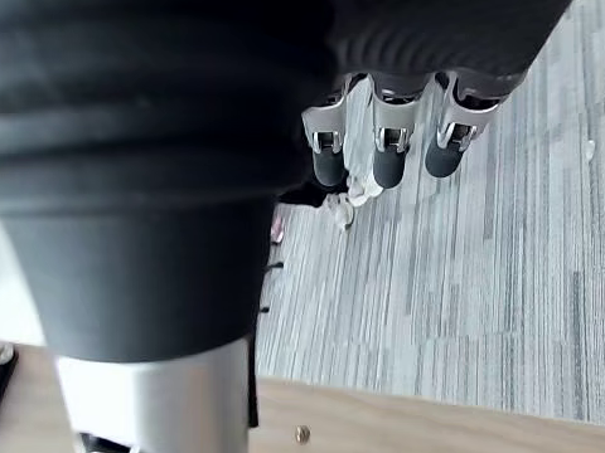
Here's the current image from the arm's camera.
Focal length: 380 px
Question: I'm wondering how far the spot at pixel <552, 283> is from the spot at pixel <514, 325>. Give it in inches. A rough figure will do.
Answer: Straight line: 5 in.

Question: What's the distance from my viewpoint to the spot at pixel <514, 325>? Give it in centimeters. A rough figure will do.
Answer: About 78 cm from the camera.

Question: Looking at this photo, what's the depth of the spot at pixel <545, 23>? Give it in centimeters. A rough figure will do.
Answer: 7 cm.

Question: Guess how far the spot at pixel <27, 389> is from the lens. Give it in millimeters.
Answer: Looks like 186 mm.

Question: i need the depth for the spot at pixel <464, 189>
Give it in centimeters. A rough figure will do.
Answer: That's 103 cm.

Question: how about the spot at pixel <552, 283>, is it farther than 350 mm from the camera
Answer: yes

